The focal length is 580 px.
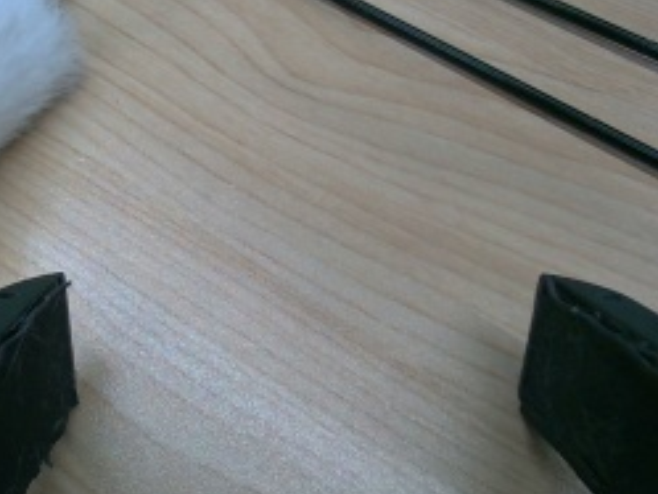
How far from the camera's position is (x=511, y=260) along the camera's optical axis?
0.394 ft

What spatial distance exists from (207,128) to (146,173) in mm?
18

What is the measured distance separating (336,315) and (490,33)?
0.294ft

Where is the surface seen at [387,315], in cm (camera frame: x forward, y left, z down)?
(11.0, -1.0, 1.3)

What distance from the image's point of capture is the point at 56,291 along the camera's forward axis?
0.08 m

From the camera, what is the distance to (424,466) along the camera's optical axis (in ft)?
0.32

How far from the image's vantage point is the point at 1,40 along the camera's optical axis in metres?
0.12

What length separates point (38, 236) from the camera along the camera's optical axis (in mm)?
110

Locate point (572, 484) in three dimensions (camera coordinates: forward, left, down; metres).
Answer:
(0.099, -0.039, 0.039)

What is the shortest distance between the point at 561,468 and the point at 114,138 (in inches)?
4.28

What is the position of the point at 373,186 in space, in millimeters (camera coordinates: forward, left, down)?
(126, -9, -13)

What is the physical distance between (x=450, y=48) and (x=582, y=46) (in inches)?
1.31

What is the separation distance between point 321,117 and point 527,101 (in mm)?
49

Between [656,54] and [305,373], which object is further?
[656,54]

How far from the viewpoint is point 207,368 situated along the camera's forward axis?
0.330 ft

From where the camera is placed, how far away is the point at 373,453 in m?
0.10

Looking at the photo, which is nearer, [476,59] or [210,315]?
[210,315]

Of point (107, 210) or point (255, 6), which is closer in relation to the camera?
point (107, 210)

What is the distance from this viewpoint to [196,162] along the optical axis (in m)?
0.12

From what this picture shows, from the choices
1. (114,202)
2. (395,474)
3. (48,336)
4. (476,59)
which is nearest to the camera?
(48,336)

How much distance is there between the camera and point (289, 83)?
139 millimetres

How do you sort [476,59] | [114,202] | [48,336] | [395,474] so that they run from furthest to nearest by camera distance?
[476,59]
[114,202]
[395,474]
[48,336]

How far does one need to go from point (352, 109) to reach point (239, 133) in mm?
27
